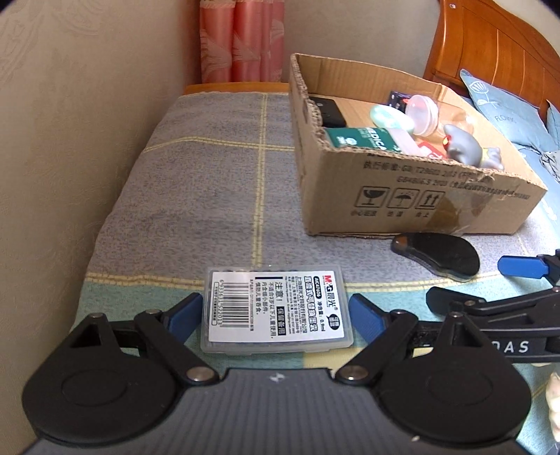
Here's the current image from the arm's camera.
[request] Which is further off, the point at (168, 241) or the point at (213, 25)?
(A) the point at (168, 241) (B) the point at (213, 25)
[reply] B
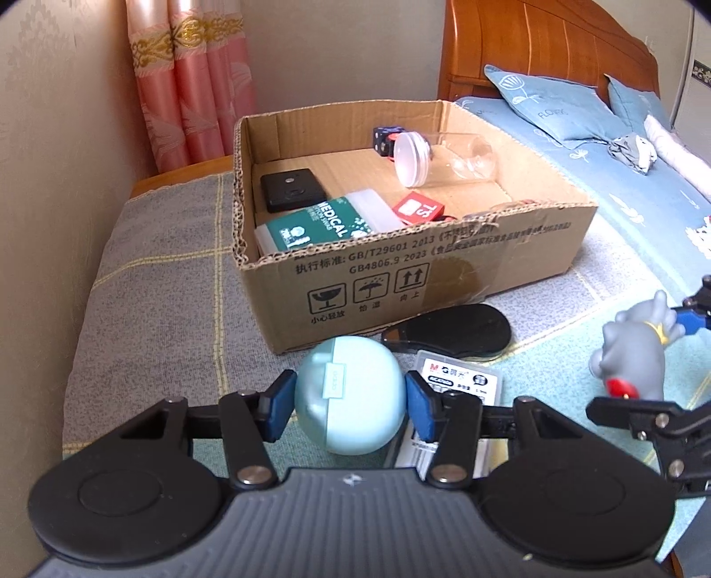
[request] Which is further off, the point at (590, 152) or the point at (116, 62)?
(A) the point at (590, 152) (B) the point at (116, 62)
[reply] A
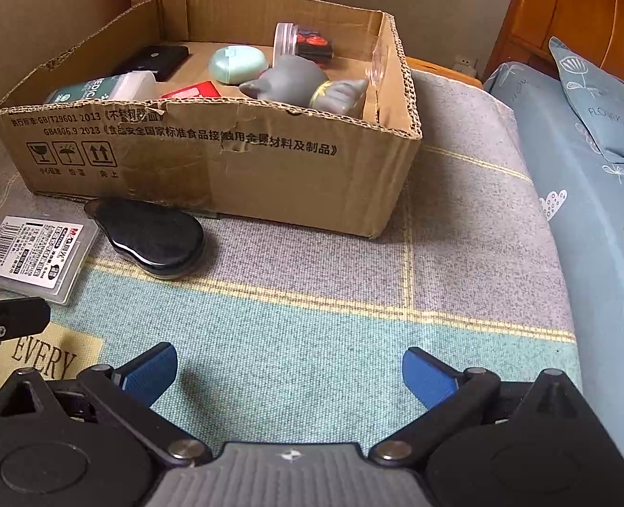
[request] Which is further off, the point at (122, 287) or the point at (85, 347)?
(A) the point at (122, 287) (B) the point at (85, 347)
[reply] A
